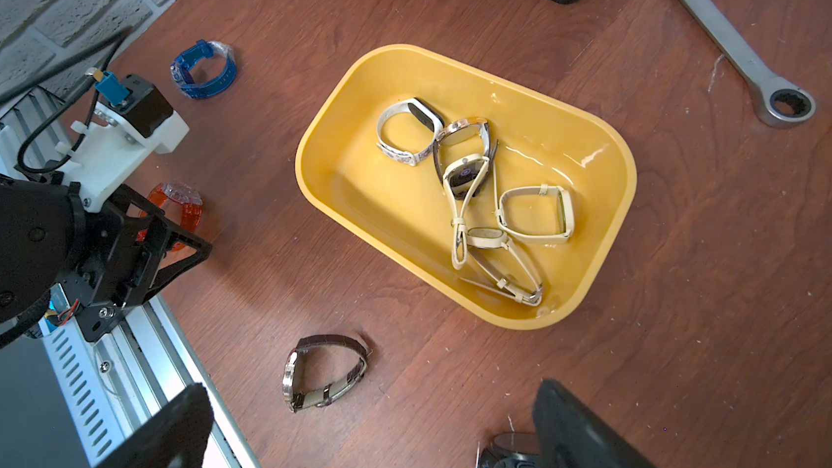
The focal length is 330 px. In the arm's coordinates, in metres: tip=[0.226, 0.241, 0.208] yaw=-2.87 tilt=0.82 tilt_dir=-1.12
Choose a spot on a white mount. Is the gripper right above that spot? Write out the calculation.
White mount: at (131, 147)
Going straight down, the gripper lands at: (422, 362)
Error right in the image ≈ -0.191 m
Error up in the image ≈ 0.134 m
Image right, in the arm's axes = (cos(yaw), sin(yaw)) = (cos(-2.87), sin(-2.87)) = (-0.963, -0.268)
Image up, in the arm's axes = (-sin(yaw), cos(yaw)) = (0.268, -0.963)
Move = error right × image right + error up × image up = -0.191 × (-0.963, -0.268) + 0.134 × (0.268, -0.963) = (0.220, -0.078) m
Target = tip + move = (0.226, 0.241) + (0.220, -0.078) = (0.446, 0.163) m
Length of the move = √(0.220² + (-0.078)²) = 0.233 m
Lined up (within 0.02 m)? 0.233 ≥ 0.02, so no
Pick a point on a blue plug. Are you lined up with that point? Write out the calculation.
Blue plug: at (111, 88)
Going straight down, the gripper lands at: (422, 362)
Error right in the image ≈ -0.191 m
Error up in the image ≈ 0.163 m
Image right, in the arm's axes = (cos(yaw), sin(yaw)) = (cos(-2.87), sin(-2.87)) = (-0.963, -0.268)
Image up, in the arm's axes = (-sin(yaw), cos(yaw)) = (0.268, -0.963)
Move = error right × image right + error up × image up = -0.191 × (-0.963, -0.268) + 0.163 × (0.268, -0.963) = (0.228, -0.106) m
Target = tip + move = (0.226, 0.241) + (0.228, -0.106) = (0.454, 0.135) m
Length of the move = √(0.228² + (-0.106)²) = 0.251 m
Lined up (within 0.02 m)? 0.251 ≥ 0.02, so no
